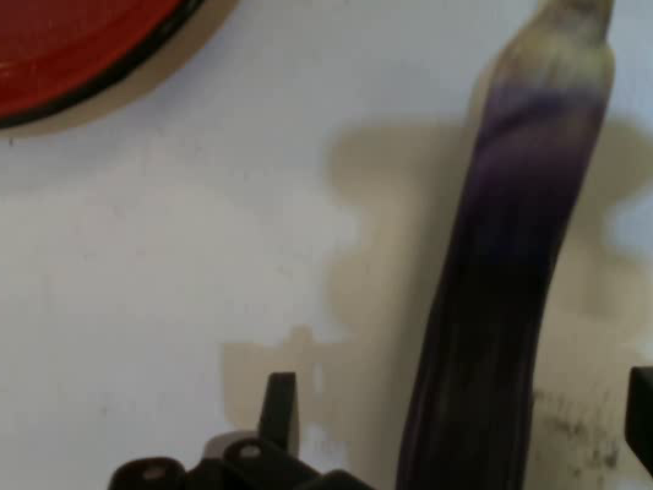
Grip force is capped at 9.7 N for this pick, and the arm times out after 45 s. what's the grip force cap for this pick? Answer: 9.7 N
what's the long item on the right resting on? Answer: It's lying on a white surface.
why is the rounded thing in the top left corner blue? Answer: It's not blue, it's red with a black rim.
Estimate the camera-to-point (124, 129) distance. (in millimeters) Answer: 260mm.
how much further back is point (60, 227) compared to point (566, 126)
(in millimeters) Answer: 84mm.
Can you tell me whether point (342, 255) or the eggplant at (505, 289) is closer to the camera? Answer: The eggplant at (505, 289).
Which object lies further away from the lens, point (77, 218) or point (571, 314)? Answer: Point (77, 218).
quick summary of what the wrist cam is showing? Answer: A long dark purple eggplant on a white surface, with part of a red, black-rimmed object in the top left corner and black gripper parts at the bottom and right edges.
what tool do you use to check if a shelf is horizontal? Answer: A spirit level
